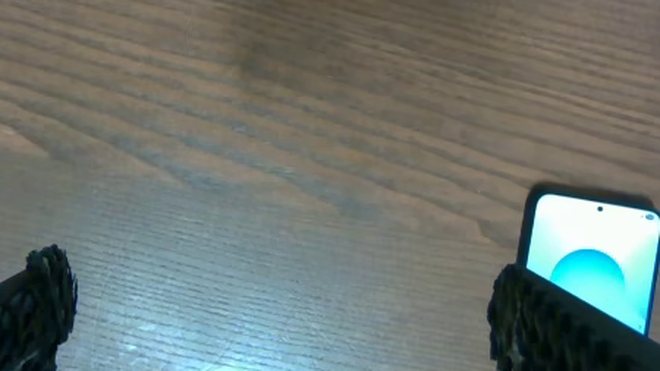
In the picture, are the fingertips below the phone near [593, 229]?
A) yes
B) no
A)
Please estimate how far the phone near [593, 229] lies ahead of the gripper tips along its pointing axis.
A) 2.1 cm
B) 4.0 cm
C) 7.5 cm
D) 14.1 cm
D)
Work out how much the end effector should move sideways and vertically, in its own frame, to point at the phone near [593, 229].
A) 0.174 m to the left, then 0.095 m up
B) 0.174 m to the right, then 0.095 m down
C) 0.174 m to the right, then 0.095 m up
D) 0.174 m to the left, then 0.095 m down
B)
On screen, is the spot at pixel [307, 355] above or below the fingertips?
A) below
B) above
A)
